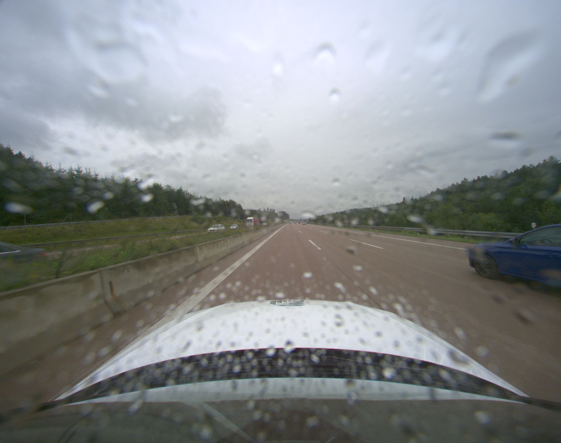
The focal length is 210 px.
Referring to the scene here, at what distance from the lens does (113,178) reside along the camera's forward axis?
51.6 metres

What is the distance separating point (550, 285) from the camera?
13.6ft

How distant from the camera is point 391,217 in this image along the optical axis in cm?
7017

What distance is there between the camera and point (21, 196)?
29.7 metres

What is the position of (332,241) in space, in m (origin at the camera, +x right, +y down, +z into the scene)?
(3.57, 1.57, 15.61)

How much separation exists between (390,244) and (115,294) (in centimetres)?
1372

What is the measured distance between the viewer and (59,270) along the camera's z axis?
292cm

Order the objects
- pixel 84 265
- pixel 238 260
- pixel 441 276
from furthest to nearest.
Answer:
pixel 238 260 → pixel 441 276 → pixel 84 265

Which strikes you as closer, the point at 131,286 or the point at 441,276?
the point at 131,286

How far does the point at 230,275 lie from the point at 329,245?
821cm

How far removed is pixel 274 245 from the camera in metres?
13.7

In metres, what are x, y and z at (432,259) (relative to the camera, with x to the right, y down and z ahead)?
(5.71, 1.50, 8.07)

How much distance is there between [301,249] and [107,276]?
8.88 meters

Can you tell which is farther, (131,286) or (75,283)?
(131,286)

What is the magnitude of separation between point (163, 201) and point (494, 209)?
89.1 m

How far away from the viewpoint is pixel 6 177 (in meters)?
27.8

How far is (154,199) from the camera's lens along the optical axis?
206 ft

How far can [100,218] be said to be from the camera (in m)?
39.0

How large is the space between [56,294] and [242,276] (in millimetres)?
3596

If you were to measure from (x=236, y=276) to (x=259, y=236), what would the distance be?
1500 centimetres

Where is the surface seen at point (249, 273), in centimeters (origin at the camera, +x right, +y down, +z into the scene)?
(-103, 155, 616)

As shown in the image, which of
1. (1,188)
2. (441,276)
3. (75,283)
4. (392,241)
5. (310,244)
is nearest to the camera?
(75,283)
